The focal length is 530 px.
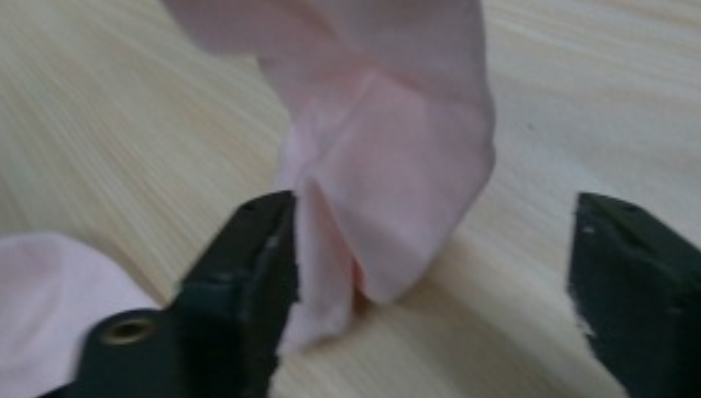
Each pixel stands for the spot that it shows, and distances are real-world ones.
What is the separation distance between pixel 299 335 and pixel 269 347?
2.63 inches

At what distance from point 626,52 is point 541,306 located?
82mm

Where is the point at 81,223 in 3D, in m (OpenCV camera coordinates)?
(-0.101, 0.009, 0.208)

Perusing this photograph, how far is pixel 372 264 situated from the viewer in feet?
0.415

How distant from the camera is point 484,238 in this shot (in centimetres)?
14.2

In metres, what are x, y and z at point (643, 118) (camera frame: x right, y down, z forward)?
(0.080, -0.022, 0.140)

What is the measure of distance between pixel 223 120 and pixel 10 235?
0.328 ft

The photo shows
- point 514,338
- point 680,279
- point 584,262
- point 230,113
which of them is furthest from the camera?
point 230,113

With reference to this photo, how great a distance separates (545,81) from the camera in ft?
0.517

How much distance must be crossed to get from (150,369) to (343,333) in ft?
0.284

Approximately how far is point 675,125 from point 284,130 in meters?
0.123

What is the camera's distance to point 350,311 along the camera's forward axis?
0.145 meters

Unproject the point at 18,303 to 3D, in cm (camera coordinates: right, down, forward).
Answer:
(-11.4, 3.6, 18.9)

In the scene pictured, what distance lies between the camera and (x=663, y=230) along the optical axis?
0.254ft

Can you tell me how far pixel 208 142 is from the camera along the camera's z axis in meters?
0.202

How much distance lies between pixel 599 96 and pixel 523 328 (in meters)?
0.071

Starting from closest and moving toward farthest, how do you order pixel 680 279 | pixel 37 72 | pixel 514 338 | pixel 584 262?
pixel 680 279, pixel 584 262, pixel 514 338, pixel 37 72

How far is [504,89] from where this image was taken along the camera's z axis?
0.533ft

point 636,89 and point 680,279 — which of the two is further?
point 636,89

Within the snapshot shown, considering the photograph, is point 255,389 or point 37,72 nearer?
point 255,389

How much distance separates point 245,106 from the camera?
0.204m

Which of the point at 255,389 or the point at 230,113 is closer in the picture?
the point at 255,389

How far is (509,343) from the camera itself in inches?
4.98
